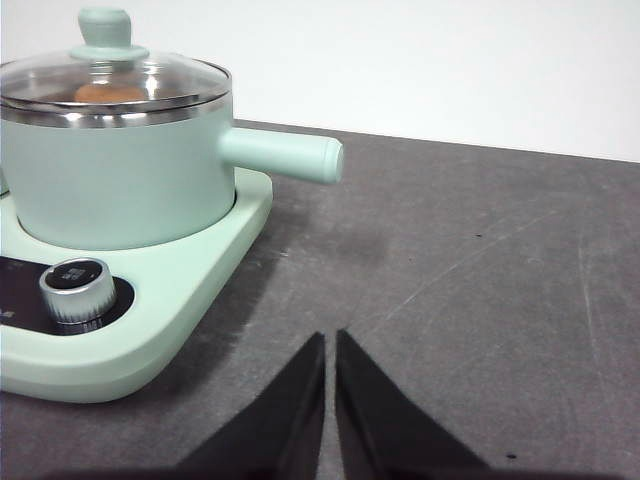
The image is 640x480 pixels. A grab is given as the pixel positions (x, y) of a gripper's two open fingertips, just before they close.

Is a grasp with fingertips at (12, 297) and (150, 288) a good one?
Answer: Yes

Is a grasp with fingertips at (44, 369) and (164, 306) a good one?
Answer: No

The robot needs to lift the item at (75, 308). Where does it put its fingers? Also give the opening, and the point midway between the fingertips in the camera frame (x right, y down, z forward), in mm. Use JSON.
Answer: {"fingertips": [[21, 313], [135, 284]], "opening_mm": 55, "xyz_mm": [-131, 32, 240]}

